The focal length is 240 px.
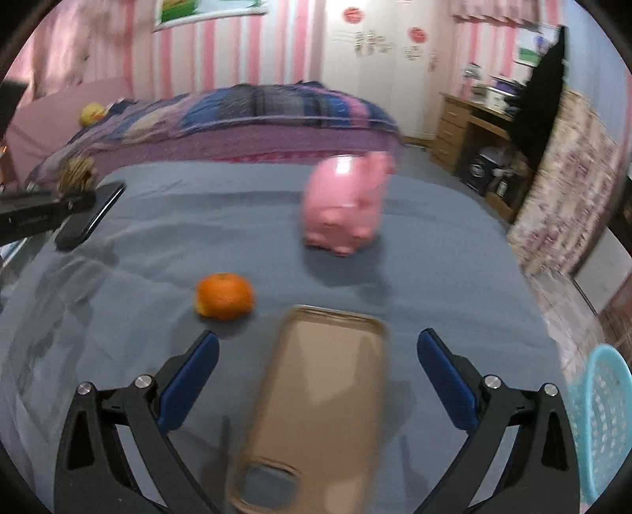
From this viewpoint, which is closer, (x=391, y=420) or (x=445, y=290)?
(x=391, y=420)

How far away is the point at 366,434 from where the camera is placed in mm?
115

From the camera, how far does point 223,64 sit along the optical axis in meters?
1.961

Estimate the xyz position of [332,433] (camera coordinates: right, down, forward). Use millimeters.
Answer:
(9, 102, 117)

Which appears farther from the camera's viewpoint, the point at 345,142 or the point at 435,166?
the point at 435,166

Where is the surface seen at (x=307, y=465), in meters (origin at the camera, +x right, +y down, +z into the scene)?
(-0.006, 0.117, 0.101)

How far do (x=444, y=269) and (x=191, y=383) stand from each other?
23.6 centimetres

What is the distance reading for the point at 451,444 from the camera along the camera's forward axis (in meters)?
0.107

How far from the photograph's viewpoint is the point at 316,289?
0.199 meters

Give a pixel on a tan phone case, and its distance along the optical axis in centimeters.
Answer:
(320,403), 13.1 centimeters

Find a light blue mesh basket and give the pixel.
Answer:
[600,419]

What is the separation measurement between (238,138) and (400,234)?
92.9cm

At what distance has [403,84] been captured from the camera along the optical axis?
2031 mm

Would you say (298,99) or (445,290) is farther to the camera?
(298,99)

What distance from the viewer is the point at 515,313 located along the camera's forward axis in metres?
0.185

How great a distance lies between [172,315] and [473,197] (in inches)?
81.80

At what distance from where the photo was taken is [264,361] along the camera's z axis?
0.497 feet

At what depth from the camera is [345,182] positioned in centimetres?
19.9

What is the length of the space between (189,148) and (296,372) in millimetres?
1071
